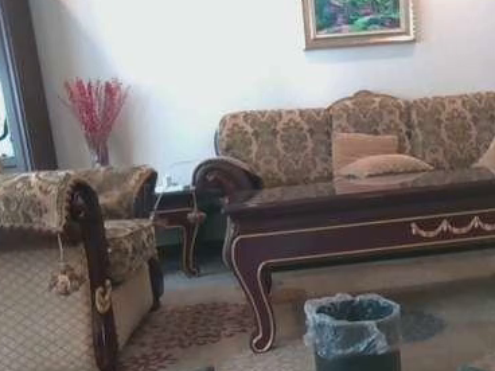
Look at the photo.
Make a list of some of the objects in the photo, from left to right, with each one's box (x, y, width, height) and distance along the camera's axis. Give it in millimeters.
- wooden side table: [152, 187, 54, 89]; 2990 mm
- beige throw pillow: [332, 133, 66, 42]; 3444 mm
- beige throw pillow: [339, 153, 94, 26]; 3009 mm

